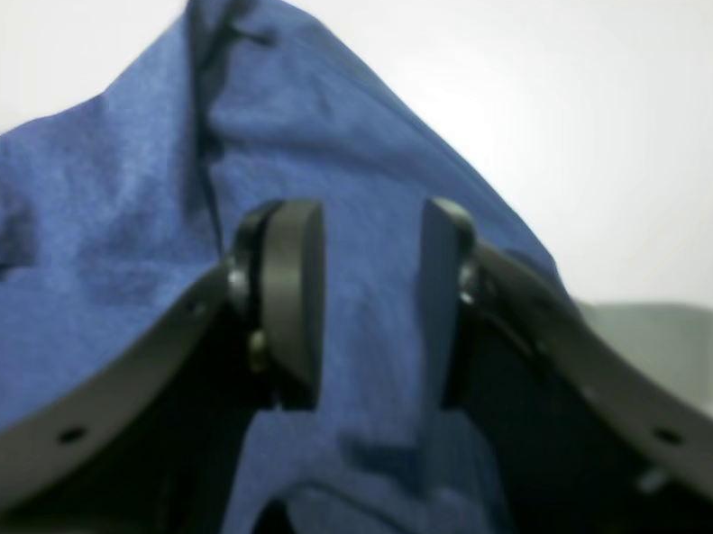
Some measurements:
Distance of the t-shirt at pixel (46, 252) from the lens?
Options: 45.5 cm | 26.7 cm | 77.5 cm | 15.7 cm
26.7 cm

Distance of the surface at (108, 286) from the lens?
Options: 25.6 cm | 14.4 cm | 45.3 cm | 8.1 cm
25.6 cm

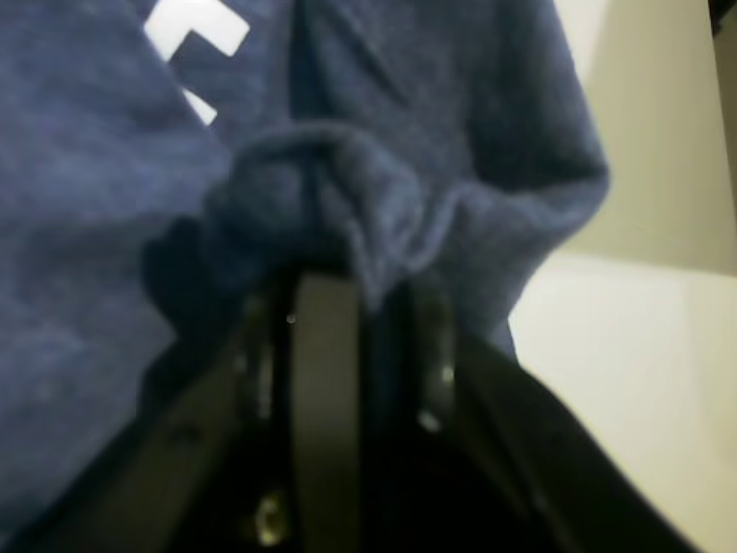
Distance of the surface at (336, 6) from the lens?
Options: 33.4 cm | 15.3 cm
15.3 cm

Distance of the letters at pixel (197, 7) from the lens?
Options: 25.8 cm | 15.0 cm
15.0 cm

